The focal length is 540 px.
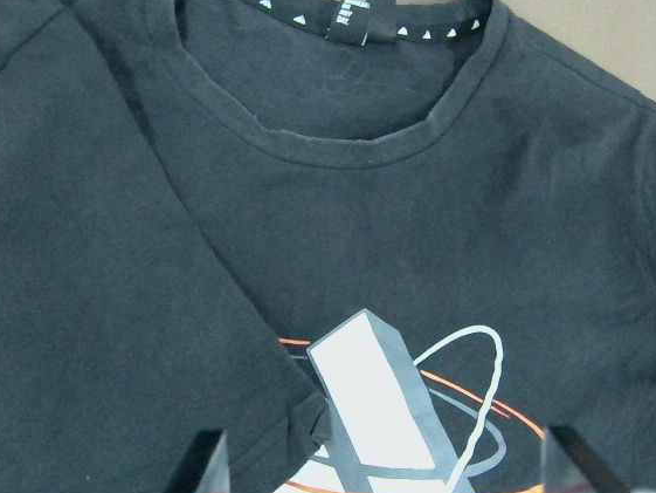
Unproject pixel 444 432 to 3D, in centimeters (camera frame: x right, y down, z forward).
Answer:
(6.0, 9.6, 28.0)

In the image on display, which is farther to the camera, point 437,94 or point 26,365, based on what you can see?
point 437,94

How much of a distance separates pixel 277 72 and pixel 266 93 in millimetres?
15

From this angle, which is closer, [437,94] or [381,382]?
[381,382]

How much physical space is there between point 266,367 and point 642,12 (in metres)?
0.368

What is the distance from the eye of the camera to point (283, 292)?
0.282m

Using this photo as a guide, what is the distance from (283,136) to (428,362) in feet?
0.477

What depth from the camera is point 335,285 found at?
0.288 metres

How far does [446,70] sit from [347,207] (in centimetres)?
11.3

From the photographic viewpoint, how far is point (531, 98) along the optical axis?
0.344 m

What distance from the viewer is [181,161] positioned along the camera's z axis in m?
0.278

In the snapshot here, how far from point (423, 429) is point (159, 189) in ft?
0.580

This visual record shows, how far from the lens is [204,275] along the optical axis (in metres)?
0.265

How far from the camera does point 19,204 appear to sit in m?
0.248

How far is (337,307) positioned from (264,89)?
0.414 feet

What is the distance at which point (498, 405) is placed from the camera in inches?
11.76

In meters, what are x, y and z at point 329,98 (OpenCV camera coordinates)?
(0.001, -0.084, 0.311)

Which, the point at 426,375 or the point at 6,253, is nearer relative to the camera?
the point at 6,253

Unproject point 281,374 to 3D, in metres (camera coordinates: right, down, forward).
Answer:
(-0.022, 0.060, 0.259)

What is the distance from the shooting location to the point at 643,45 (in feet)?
1.257

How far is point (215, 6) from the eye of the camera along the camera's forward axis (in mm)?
301
